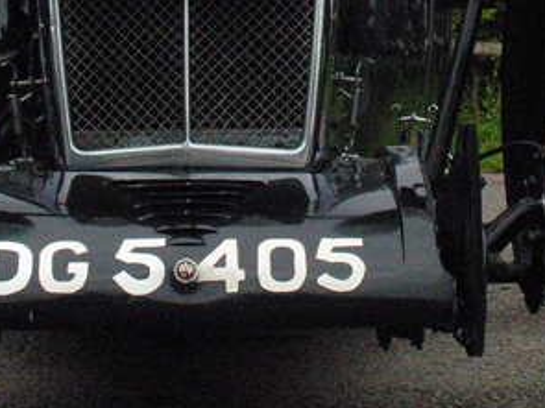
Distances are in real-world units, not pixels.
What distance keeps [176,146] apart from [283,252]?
0.58m

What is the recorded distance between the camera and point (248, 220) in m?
2.43

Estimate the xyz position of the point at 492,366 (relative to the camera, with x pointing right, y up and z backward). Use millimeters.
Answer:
(553, -408, -3424)

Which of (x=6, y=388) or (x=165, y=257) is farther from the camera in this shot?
(x=6, y=388)

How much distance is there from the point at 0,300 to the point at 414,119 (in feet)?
5.10

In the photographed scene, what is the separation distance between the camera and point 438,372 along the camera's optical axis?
3366mm

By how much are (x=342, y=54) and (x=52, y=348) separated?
123cm

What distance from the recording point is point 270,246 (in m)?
2.36

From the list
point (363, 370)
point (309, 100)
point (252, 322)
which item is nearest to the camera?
point (252, 322)

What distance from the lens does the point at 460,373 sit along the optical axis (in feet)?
11.0

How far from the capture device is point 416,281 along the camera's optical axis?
7.74 ft

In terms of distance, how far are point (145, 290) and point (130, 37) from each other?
0.78m

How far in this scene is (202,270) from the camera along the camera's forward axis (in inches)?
90.9

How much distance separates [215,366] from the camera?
3419 millimetres

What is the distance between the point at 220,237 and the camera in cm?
236

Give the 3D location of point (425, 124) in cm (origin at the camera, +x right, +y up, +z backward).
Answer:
(42, 22, -367)

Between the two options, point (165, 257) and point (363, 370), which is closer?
point (165, 257)

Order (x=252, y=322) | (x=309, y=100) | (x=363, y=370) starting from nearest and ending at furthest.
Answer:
1. (x=252, y=322)
2. (x=309, y=100)
3. (x=363, y=370)

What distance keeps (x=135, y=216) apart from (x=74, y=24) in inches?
24.4

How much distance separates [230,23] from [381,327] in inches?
32.8

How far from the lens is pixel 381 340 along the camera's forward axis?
99.0 inches

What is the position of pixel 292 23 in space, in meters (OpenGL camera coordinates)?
(0.05, 0.40, -2.90)

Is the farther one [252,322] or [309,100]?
[309,100]
